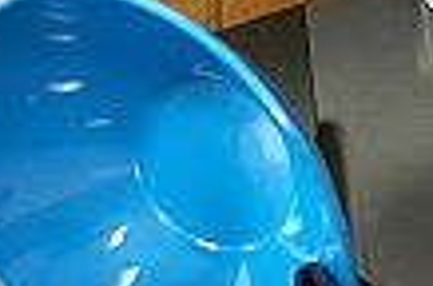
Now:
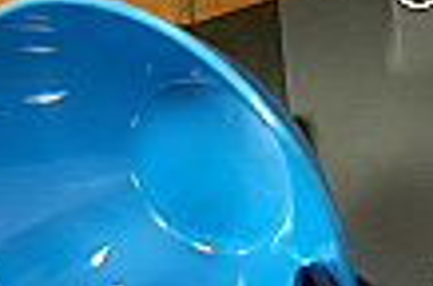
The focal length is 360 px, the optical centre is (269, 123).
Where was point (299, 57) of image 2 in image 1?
[327, 63]
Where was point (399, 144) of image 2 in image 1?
[429, 150]
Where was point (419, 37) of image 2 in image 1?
out of view
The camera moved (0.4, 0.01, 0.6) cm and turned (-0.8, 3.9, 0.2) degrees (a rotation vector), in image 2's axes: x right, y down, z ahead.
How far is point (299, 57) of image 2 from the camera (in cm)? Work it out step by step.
Match in image 1: (327, 63)
Lens distortion: small
With the camera's turn undone = (327, 63) rotated by (0.8, -3.9, -0.2) degrees = (302, 58)
Parallax in x = 302 - 299 = 3 px, too small to triangulate
Estimated depth ≈ 48.4 cm
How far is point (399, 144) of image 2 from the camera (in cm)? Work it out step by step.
Match in image 1: (429, 150)
Lens distortion: small
With the camera's turn undone = (429, 150) rotated by (0.8, -3.9, -0.2) degrees = (400, 144)
Parallax in x = 400 - 399 = 1 px, too small to triangulate
Estimated depth ≈ 42.6 cm
